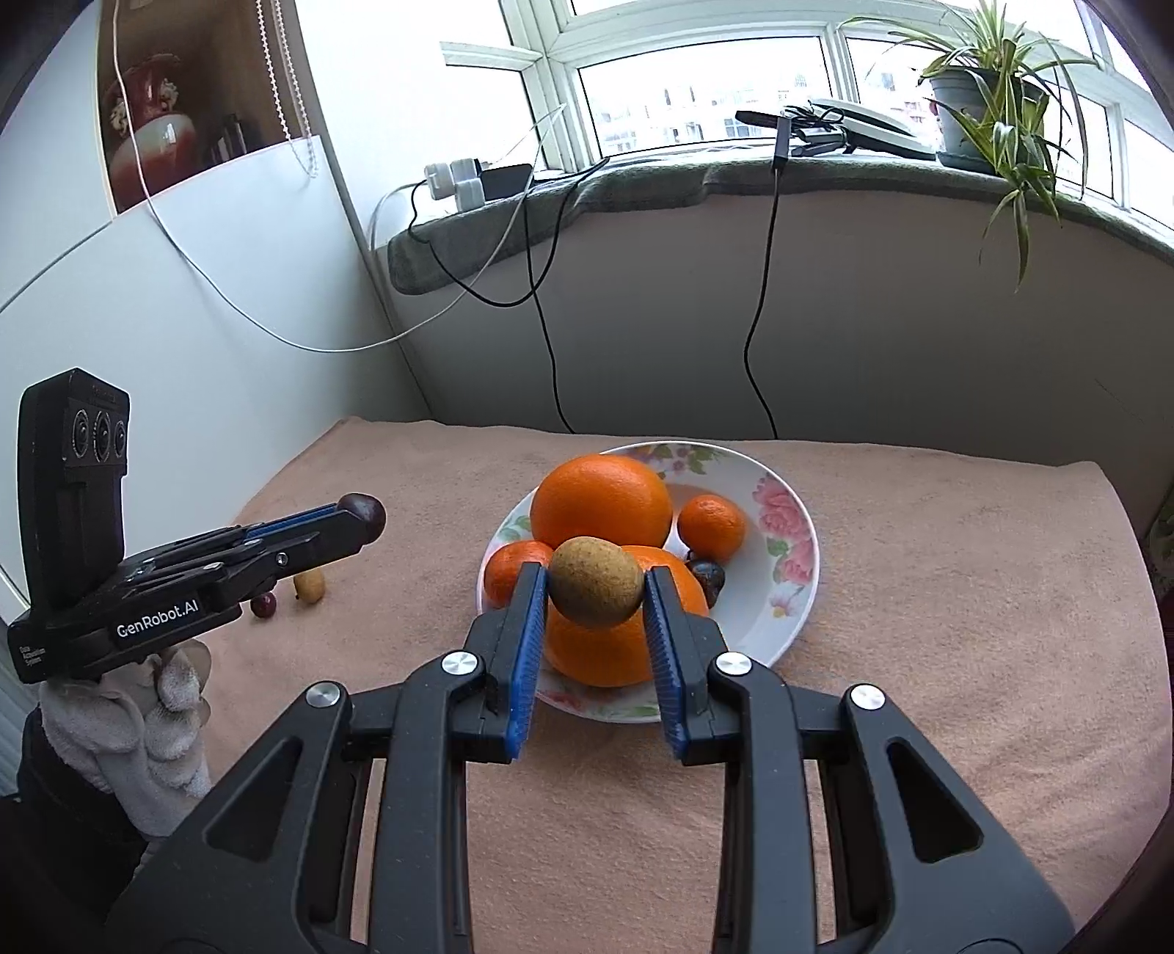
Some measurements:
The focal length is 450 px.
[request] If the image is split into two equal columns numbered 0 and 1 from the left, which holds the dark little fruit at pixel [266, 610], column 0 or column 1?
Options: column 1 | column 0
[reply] column 0
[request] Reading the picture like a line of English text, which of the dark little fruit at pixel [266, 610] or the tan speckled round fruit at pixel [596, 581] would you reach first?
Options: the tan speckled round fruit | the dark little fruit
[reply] the dark little fruit
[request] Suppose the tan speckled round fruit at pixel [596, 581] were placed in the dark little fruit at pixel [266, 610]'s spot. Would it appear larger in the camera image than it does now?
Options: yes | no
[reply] no
